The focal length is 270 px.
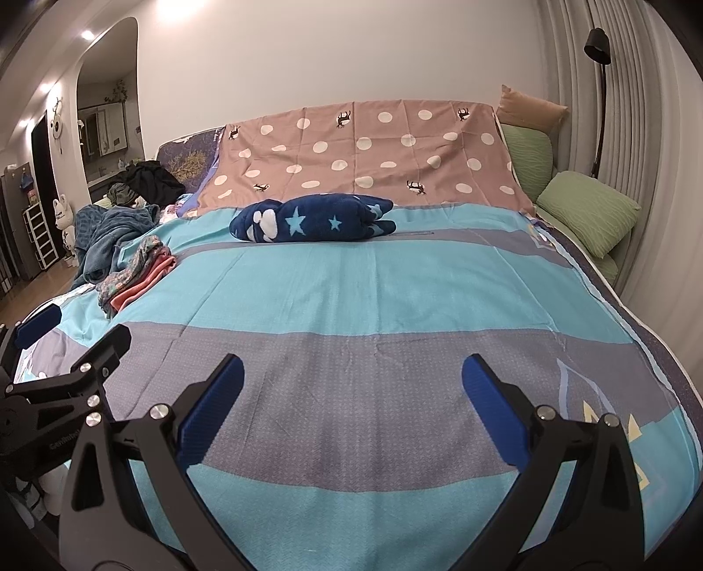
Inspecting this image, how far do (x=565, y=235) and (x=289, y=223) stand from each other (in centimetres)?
89.7

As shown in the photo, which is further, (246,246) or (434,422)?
(246,246)

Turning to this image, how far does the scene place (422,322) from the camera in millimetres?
306

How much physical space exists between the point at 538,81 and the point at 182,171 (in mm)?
2154

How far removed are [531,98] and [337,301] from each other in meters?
1.471

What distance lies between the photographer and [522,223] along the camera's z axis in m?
0.666

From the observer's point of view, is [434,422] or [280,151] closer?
[434,422]

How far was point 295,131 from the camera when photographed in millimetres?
1182

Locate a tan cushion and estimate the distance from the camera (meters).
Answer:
(531,108), 0.957 meters

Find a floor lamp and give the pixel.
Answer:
[597, 45]

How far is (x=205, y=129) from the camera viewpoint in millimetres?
1310

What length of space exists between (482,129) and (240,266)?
1261 millimetres

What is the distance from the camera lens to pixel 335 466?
16.7cm

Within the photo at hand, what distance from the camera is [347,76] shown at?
1140 mm

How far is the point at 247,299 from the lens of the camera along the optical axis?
0.360 meters

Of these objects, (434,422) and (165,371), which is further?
(165,371)

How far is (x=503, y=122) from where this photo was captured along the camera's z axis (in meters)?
1.078

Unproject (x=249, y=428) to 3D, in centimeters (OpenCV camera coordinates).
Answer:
(-8.8, 13.0, 19.4)

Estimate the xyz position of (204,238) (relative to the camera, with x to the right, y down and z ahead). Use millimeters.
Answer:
(-477, -127, 774)
